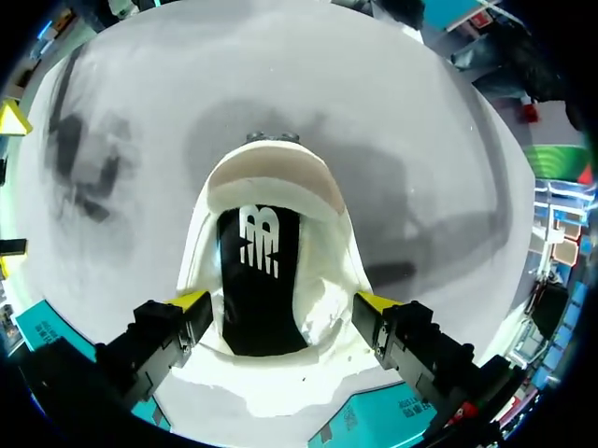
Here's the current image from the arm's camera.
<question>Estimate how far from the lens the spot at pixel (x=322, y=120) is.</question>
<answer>169mm</answer>
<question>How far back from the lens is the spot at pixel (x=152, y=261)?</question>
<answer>170mm</answer>
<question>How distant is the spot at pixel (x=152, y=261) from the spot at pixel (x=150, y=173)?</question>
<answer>92mm</answer>
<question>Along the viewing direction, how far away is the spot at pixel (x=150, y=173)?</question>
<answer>157mm</answer>
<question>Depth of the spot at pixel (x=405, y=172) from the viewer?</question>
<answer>185mm</answer>
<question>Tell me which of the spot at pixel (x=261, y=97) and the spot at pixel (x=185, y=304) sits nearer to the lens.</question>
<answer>The spot at pixel (x=185, y=304)</answer>
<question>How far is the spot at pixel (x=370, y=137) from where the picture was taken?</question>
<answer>176mm</answer>
